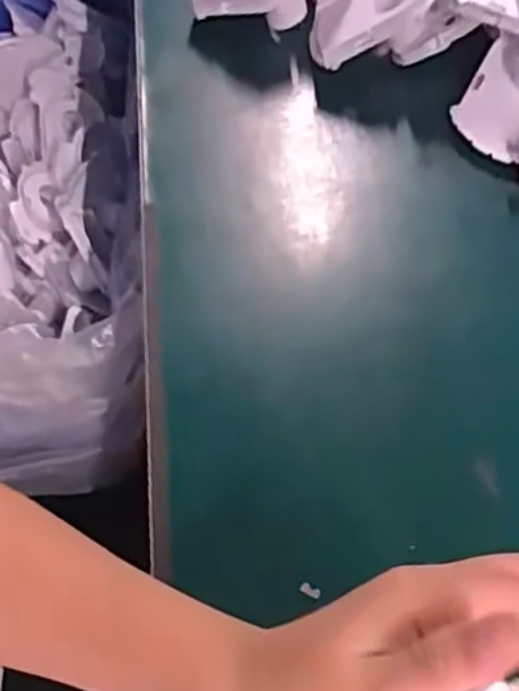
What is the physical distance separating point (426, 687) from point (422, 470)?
226 mm

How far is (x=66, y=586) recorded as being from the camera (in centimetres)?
30.0

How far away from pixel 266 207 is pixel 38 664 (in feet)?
1.008

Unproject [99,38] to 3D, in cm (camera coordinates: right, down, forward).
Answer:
(-15.3, -28.1, 80.7)

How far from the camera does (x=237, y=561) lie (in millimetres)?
407

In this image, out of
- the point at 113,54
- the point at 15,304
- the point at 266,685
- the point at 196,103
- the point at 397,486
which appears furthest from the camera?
the point at 113,54

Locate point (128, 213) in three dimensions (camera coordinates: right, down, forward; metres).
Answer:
(-0.120, -0.113, 0.739)

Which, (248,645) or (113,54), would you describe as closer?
(248,645)

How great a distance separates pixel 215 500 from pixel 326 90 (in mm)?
291

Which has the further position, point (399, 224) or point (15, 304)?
point (15, 304)

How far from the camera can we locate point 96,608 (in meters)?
0.288

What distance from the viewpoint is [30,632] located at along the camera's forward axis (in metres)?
0.303

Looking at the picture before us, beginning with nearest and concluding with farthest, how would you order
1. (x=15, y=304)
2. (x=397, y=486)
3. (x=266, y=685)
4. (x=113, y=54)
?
(x=266, y=685)
(x=397, y=486)
(x=15, y=304)
(x=113, y=54)

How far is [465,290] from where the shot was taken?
475mm

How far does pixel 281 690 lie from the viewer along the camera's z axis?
0.239 meters

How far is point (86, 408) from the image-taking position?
1.769ft

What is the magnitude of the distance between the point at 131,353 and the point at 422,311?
0.636 feet

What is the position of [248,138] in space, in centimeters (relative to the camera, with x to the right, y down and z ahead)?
(-0.7, -12.5, 52.6)

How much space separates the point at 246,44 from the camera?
1.817 feet

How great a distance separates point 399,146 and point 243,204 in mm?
116

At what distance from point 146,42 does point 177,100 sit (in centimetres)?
5.4

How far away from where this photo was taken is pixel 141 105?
52.8 cm

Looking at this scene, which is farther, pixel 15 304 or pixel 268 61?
pixel 15 304
